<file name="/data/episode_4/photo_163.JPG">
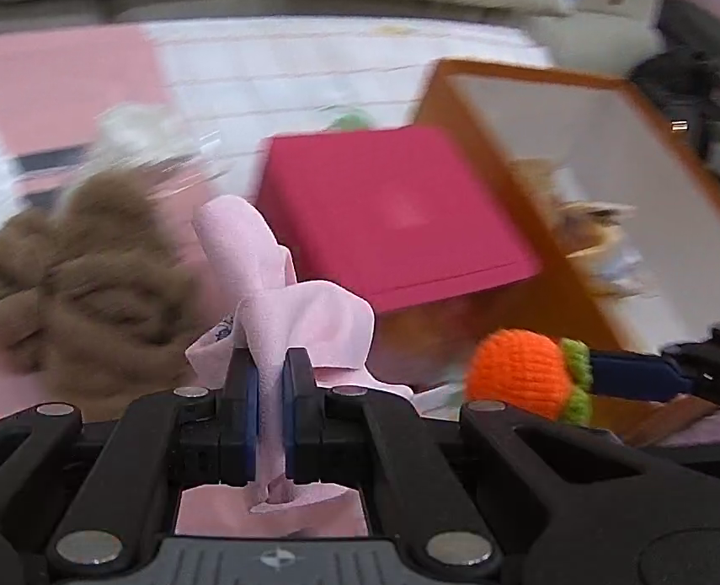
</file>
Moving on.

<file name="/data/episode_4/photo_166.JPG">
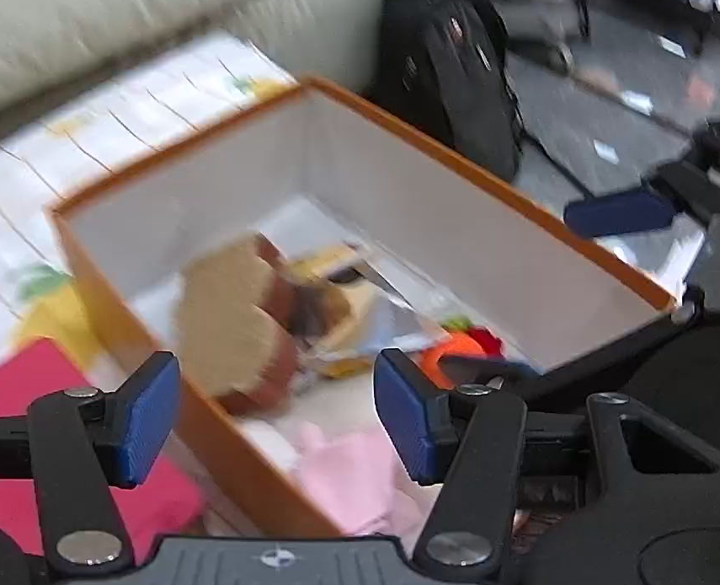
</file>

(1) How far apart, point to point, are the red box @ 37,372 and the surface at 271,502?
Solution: 12.1 cm
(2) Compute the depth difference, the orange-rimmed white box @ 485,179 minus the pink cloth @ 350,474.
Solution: 7.3 cm
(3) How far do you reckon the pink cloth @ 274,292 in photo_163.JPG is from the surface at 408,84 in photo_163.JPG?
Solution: 51.7 cm
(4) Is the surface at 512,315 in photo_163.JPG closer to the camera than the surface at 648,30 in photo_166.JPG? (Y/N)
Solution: Y
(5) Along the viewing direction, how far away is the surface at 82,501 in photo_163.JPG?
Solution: 6.8 cm
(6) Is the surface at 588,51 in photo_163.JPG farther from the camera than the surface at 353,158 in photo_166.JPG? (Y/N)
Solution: Y
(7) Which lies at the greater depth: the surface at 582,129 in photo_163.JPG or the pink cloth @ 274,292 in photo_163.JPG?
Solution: the surface at 582,129 in photo_163.JPG
